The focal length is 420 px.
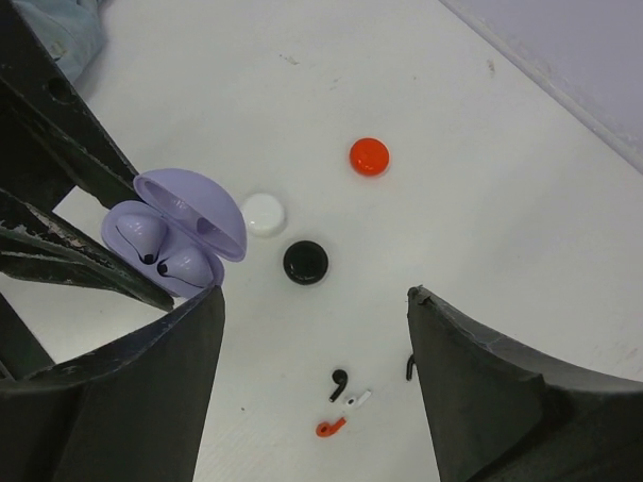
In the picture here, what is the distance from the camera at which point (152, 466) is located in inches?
3.26

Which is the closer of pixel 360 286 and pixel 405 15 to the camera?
pixel 360 286

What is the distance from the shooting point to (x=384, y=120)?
54.6 centimetres

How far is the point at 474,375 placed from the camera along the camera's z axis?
0.085 meters

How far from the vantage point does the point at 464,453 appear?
0.299 feet

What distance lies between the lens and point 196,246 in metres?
0.151

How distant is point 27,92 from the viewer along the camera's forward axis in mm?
136

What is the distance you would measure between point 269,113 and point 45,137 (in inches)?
15.20

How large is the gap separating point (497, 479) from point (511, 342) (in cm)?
3.0

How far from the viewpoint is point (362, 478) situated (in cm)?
39.2

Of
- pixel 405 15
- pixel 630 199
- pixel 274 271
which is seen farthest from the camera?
pixel 405 15

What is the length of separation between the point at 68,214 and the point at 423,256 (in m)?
0.396

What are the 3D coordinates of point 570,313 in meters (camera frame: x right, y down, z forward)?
(0.295, 0.086, 0.487)

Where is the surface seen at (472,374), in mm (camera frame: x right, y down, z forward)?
(32, 28, 87)

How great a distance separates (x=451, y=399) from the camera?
0.331 feet

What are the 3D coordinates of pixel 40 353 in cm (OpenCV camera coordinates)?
(-26.9, 10.8, 39.1)

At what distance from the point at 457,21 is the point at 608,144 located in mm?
284

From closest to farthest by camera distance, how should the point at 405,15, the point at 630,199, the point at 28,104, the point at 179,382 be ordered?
the point at 179,382
the point at 28,104
the point at 630,199
the point at 405,15

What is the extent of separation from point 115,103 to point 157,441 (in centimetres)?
50.6

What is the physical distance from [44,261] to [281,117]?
39.6 centimetres

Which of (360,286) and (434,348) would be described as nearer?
(434,348)

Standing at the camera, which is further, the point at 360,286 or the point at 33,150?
the point at 360,286

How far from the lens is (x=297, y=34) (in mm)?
576
